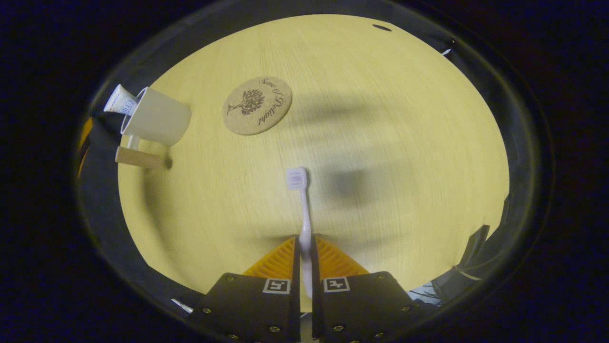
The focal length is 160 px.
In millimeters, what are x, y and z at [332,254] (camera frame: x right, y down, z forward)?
(26, 63, 115)

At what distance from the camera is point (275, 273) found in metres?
0.09

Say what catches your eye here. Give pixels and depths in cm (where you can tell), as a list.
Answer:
- round cork coaster (257, 105): 17.9 cm
- white cup (159, 119)
- desk (380, 119): 15.7 cm
- toothbrush (306, 231): 16.3 cm
- toothpaste (120, 101)

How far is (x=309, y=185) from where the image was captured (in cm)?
17.3

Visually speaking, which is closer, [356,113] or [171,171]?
[356,113]

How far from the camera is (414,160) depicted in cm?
15.2

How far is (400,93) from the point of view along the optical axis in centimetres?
15.0

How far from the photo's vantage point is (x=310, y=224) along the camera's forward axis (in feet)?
0.58

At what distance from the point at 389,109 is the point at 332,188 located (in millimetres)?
140

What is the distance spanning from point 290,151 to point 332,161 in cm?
4.9

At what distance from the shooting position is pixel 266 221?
18.3 centimetres

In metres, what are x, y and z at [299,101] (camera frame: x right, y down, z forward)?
(-0.001, -0.122, 0.173)

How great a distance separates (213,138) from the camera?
196 mm

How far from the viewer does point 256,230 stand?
0.609 feet

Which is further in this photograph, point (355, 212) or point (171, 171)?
point (171, 171)

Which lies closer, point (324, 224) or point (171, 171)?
point (324, 224)

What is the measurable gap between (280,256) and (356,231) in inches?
3.68
